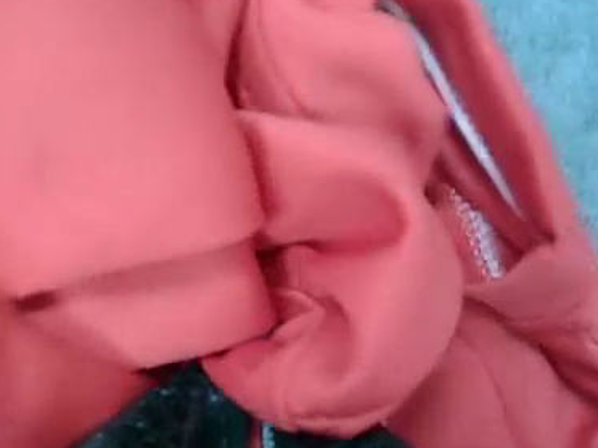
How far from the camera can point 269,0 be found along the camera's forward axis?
0.415 ft

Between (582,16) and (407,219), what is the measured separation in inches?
2.72

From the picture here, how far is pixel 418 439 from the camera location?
131mm

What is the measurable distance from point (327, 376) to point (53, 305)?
47 mm

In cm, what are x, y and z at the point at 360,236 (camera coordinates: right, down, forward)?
(1.0, 0.2, 12.4)

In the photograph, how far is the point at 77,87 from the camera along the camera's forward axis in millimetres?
119

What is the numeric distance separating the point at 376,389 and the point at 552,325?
3.9 centimetres

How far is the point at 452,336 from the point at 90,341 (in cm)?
6.5

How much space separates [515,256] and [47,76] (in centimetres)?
8.7

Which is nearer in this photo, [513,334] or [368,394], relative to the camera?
[368,394]

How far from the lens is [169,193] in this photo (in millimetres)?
120

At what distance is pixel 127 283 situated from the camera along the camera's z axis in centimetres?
12.2

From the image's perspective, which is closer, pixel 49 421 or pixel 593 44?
pixel 49 421

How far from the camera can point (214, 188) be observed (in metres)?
0.121

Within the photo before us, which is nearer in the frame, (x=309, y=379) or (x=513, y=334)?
(x=309, y=379)

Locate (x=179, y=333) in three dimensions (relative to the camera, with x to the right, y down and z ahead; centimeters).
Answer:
(-2.0, 1.9, 12.3)

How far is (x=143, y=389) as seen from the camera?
0.125 meters

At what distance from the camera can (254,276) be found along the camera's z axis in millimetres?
125

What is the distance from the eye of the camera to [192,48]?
12.3 centimetres

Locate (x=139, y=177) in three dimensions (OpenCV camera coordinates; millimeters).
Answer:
(-26, -8, 120)

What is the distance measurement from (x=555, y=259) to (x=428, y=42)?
45 millimetres
